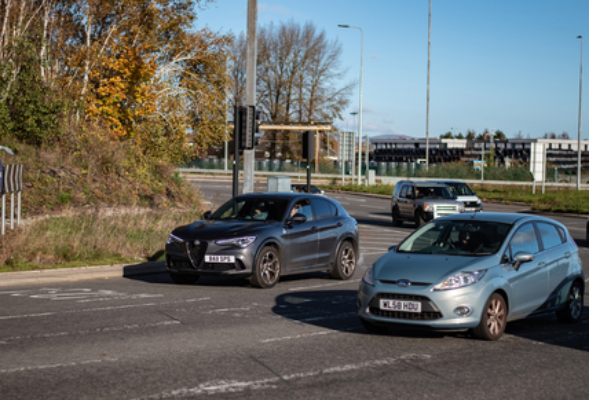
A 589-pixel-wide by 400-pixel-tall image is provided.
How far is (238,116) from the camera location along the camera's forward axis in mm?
20016

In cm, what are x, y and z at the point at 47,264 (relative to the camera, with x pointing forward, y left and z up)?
(1616, 482, -126)

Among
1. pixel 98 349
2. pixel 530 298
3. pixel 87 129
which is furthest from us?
pixel 87 129

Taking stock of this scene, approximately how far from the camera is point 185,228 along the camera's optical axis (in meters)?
14.5

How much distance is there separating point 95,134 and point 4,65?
3838mm

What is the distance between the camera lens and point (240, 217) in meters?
15.2

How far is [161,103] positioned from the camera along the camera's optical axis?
1258 inches

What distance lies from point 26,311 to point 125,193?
51.0ft

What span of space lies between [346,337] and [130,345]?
250 cm

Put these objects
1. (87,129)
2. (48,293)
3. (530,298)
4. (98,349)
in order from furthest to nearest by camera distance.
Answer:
1. (87,129)
2. (48,293)
3. (530,298)
4. (98,349)

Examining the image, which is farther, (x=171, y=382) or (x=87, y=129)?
(x=87, y=129)

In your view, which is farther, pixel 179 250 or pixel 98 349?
pixel 179 250

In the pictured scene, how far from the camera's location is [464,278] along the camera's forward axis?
367 inches

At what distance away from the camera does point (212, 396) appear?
6.69 metres

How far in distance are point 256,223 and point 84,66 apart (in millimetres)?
18044

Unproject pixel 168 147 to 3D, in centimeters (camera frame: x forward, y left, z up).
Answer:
(3135, 475, 197)

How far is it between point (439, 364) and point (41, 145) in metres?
21.1

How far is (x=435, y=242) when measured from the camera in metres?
10.5

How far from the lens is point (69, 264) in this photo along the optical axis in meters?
16.5

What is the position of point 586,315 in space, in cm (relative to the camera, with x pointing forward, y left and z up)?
(1211, -426, -168)

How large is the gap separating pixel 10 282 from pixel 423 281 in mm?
8125

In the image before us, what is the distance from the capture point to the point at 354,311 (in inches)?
470
